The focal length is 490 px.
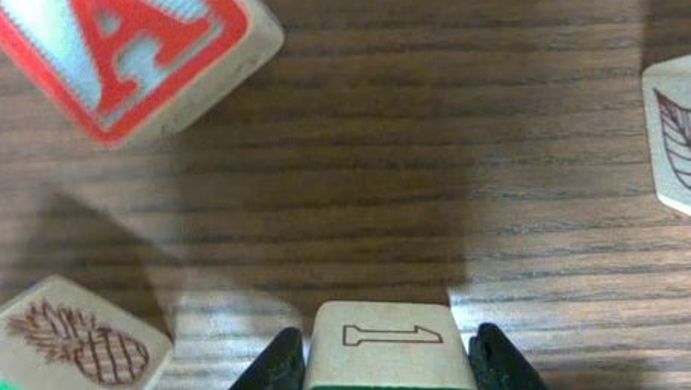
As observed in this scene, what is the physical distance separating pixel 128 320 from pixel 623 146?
112mm

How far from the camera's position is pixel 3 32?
0.07 metres

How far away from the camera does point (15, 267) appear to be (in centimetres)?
11.0

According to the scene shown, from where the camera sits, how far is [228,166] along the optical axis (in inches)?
4.06

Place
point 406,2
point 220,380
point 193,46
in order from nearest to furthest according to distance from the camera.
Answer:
point 193,46 → point 406,2 → point 220,380

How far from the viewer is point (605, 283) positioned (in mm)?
106

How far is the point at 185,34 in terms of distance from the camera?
0.07m

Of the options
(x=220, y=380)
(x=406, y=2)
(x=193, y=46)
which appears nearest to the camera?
(x=193, y=46)

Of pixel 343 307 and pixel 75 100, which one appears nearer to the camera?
pixel 75 100

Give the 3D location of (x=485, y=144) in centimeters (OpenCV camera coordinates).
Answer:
(2.9, -1.0, 10.0)

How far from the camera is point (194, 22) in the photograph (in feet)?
0.22

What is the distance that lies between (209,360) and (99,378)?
26mm

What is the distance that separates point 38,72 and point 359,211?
61 mm

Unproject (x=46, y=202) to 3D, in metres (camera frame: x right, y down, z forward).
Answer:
(-0.062, 0.002, 0.106)

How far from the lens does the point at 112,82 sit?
0.230 feet

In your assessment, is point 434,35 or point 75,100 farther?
point 434,35

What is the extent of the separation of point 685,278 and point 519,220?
0.04 metres

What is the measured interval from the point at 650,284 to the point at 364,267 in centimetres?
6.5

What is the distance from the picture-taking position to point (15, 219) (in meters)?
0.11

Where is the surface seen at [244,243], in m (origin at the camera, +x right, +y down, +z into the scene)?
(-0.021, 0.010, 0.107)

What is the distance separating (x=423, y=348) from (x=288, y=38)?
6.4cm

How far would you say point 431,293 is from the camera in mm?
108
